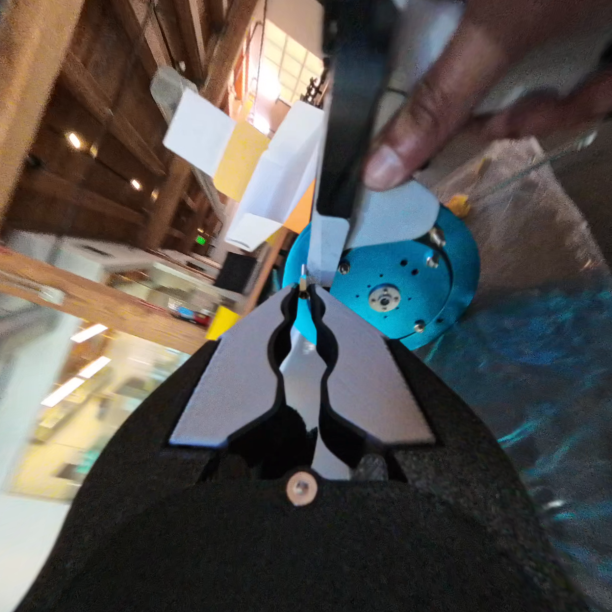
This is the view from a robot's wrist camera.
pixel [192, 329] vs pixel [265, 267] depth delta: 4.2 feet.
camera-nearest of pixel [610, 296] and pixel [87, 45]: Pixel [610, 296].
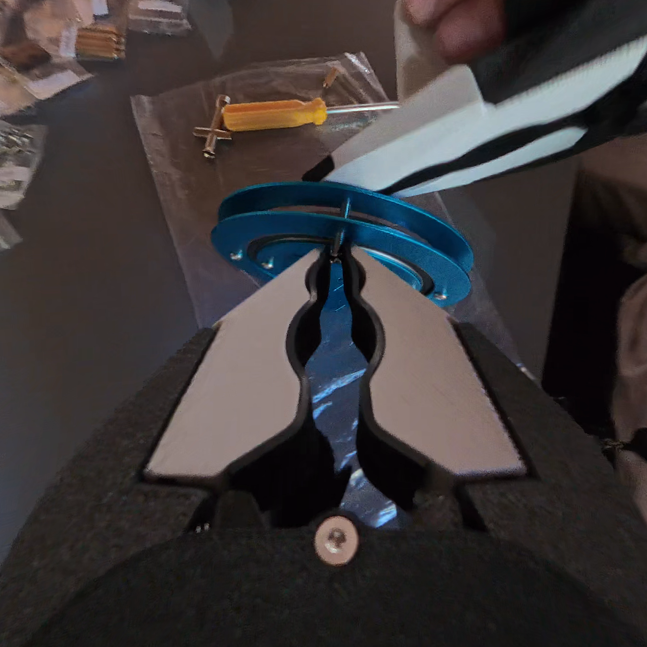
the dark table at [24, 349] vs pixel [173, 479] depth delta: 0.6 feet.
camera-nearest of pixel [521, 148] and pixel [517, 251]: Pixel [521, 148].
